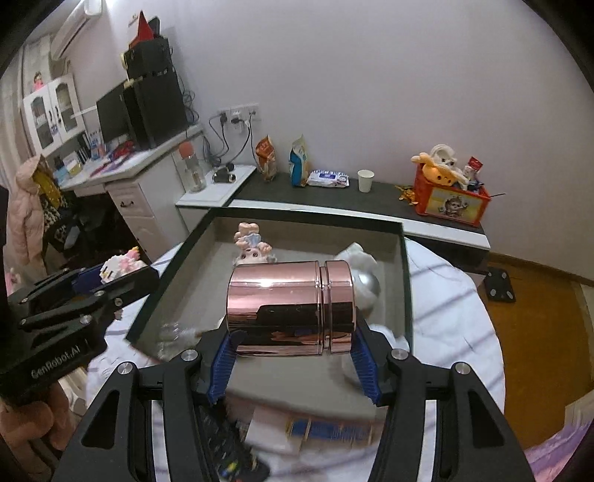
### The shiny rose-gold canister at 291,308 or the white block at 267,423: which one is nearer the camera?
The shiny rose-gold canister.

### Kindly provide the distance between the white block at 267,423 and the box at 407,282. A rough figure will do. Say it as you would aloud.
One hundred ninety-six millimetres.

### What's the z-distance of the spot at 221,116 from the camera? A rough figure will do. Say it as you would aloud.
One thousand eleven millimetres.

